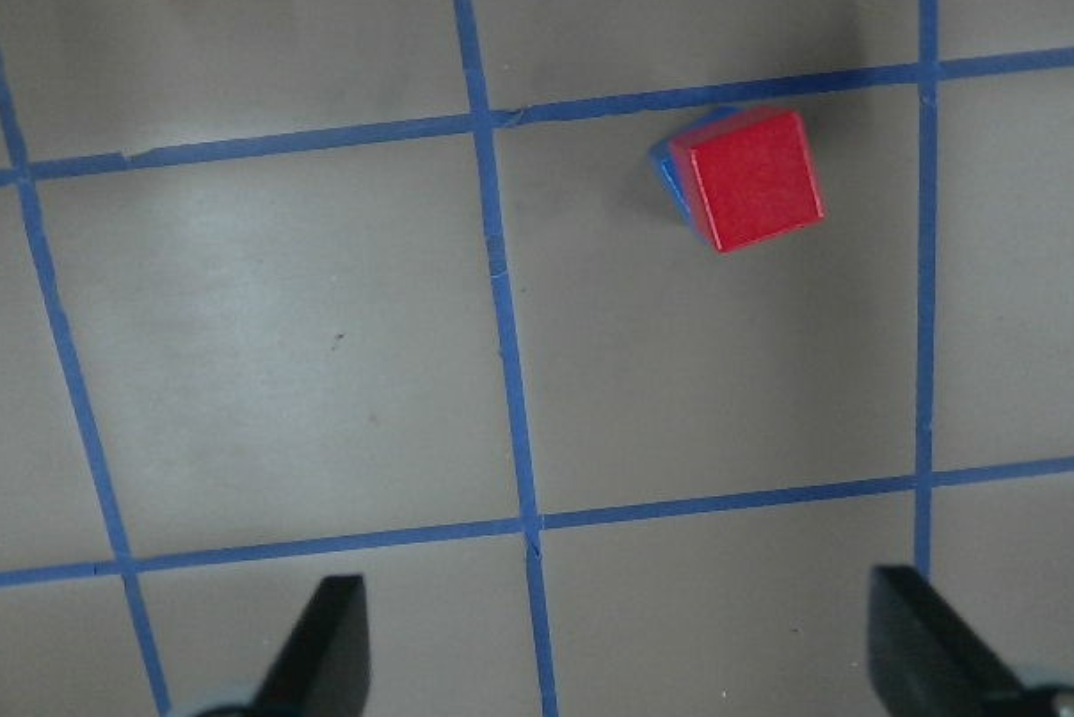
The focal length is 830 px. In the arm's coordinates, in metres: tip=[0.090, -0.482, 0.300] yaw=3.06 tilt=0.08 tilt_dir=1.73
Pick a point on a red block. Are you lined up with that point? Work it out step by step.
Red block: pixel (747, 175)
Where the gripper would land: (562, 289)
Gap right in the picture ≈ 0.077 m
Gap up in the picture ≈ 0.066 m
Picture right, in the arm's axes = (cos(yaw), sin(yaw)) = (cos(3.06), sin(3.06)) = (-0.997, 0.082)
Picture up, in the arm's axes = (-sin(yaw), cos(yaw)) = (-0.082, -0.997)
Move = gap right * picture right + gap up * picture up = 0.077 * (-0.997, 0.082) + 0.066 * (-0.082, -0.997) = (-0.082, -0.059) m
Goal = tip + move = (0.090, -0.482) + (-0.082, -0.059) = (0.008, -0.541) m
Length of the move = sqrt((-0.082)^2 + (-0.059)^2) = 0.101 m
Lined up (within 0.02 m)? 0.101 >= 0.02, so no
